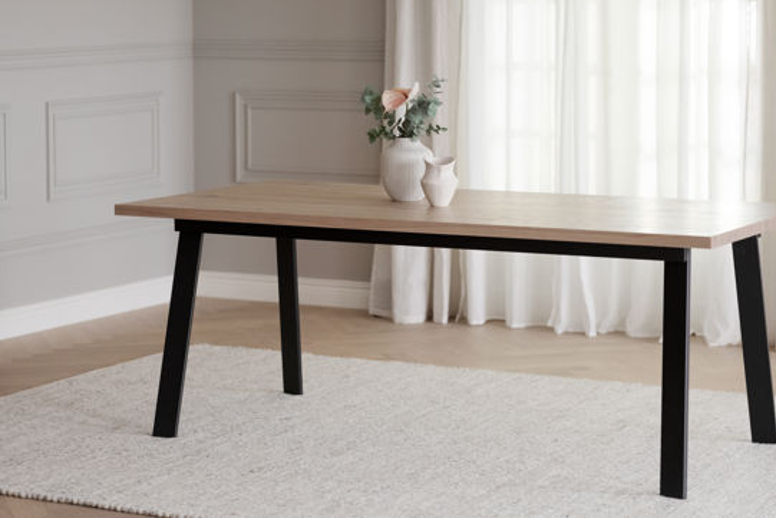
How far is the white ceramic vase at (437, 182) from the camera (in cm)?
681.6
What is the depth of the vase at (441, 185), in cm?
681.6
